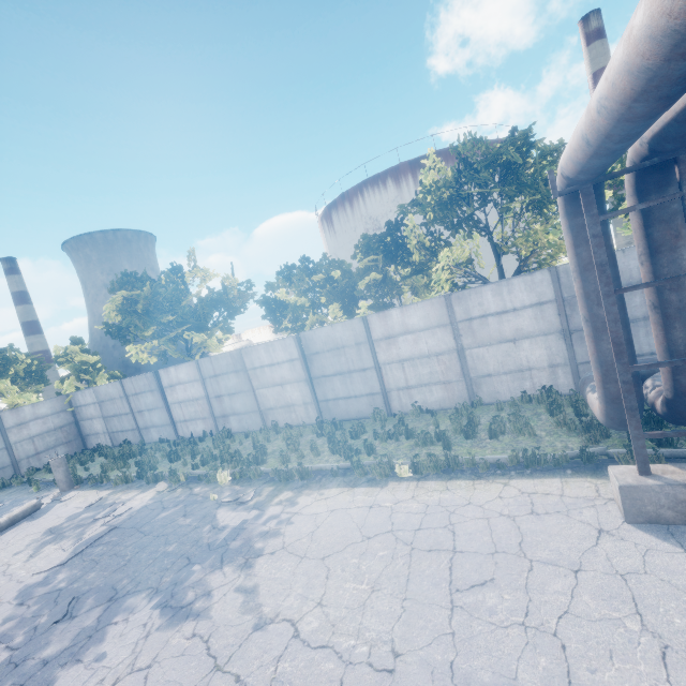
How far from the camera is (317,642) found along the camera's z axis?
439cm

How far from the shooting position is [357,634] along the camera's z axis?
14.3 ft

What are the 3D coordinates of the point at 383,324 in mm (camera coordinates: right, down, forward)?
(1393, -650, 11883)

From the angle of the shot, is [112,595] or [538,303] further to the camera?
[538,303]

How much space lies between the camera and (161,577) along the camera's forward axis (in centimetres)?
662

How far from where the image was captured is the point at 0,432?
18156 millimetres

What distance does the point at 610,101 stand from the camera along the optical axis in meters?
2.63

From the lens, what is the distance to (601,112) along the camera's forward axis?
2.84 meters

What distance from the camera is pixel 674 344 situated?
495cm

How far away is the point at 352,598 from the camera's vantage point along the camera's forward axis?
4930 millimetres

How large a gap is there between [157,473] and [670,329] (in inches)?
555

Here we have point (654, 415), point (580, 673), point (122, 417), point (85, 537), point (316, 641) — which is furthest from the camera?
point (122, 417)

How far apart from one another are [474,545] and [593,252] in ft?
15.2

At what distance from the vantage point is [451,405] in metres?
11.4

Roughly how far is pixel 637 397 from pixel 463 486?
337 cm

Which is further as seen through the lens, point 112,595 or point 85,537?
point 85,537

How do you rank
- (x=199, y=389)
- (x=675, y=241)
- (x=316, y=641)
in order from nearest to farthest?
(x=316, y=641) < (x=675, y=241) < (x=199, y=389)

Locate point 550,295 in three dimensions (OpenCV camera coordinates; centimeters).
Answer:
(585, -134, 967)

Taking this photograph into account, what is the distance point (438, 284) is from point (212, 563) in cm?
1197

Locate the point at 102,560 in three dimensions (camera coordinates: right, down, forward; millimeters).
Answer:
(-5506, 4966, 7848)

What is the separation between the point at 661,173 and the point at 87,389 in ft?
83.2

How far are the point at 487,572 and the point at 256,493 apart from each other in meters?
6.16

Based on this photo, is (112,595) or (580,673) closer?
(580,673)
